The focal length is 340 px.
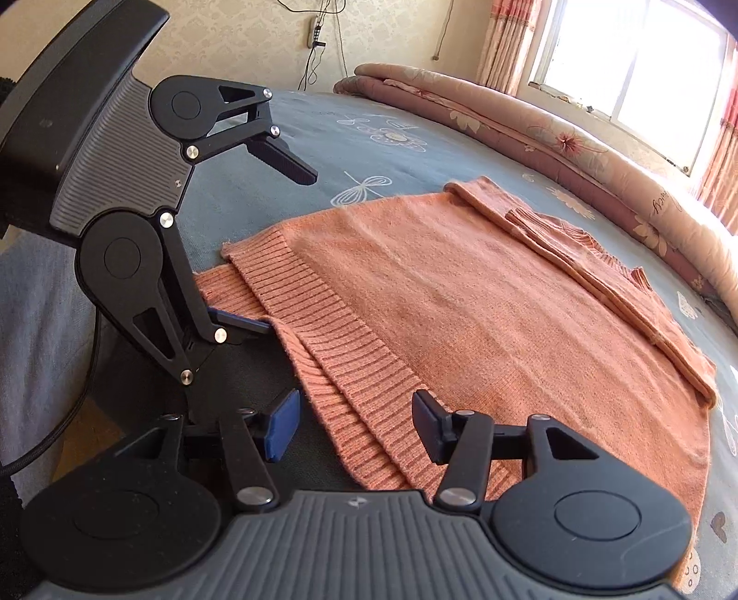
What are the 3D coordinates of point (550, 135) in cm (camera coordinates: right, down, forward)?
(59.1, -55.5, 82.5)

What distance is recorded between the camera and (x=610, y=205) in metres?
0.768

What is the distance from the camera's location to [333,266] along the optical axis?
0.277 metres

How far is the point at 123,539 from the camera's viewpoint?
0.122 ft

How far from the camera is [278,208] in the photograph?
0.345 metres

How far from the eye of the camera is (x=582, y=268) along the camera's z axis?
1.208ft

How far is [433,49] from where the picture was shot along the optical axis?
2.048 m

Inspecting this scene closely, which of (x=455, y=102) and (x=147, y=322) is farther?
(x=455, y=102)

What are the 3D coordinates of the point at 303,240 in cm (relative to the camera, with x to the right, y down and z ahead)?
(-4.7, -6.8, 29.8)

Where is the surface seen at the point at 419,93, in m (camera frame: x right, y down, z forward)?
(0.245, -0.866, 1.118)

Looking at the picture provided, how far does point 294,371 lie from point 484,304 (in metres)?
0.167

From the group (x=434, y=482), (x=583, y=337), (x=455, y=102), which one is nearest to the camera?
(x=434, y=482)

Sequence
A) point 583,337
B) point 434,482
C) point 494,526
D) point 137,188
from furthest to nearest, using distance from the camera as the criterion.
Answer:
point 583,337 → point 434,482 → point 137,188 → point 494,526

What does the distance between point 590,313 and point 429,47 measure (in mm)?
2707

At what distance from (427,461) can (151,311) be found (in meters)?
0.155

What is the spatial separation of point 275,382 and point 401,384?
2.96 inches

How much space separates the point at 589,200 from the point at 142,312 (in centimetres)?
110.2

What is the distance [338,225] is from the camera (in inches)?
12.80

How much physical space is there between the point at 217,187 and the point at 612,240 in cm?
78.4

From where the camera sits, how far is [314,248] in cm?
28.8

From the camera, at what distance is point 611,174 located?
2.359ft

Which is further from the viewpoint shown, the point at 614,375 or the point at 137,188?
the point at 614,375

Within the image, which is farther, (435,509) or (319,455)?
(319,455)
